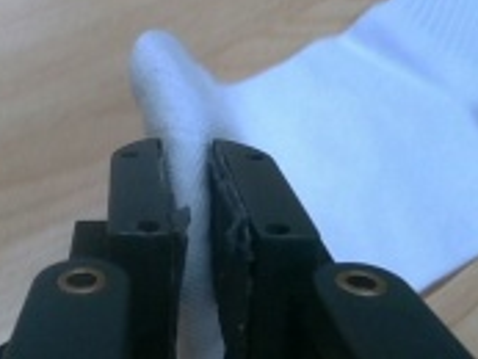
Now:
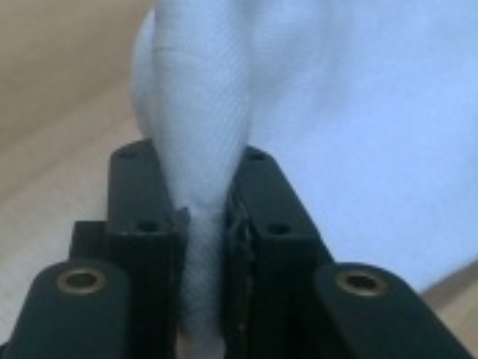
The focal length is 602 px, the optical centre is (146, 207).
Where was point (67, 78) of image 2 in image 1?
hidden
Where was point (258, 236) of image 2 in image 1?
on the gripper
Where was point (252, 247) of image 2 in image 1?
on the gripper
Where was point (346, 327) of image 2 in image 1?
on the gripper
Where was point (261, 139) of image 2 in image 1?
out of view
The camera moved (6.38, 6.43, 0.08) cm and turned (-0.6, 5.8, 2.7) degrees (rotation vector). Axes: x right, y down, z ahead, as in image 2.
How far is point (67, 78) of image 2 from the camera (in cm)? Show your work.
Same point in image 1: hidden, so can't triangulate
Depth by eye ≈ 15.8 cm
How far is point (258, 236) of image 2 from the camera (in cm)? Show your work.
Same point in image 1: it moves with the camera, so can't triangulate
Depth by eye ≈ 8.1 cm
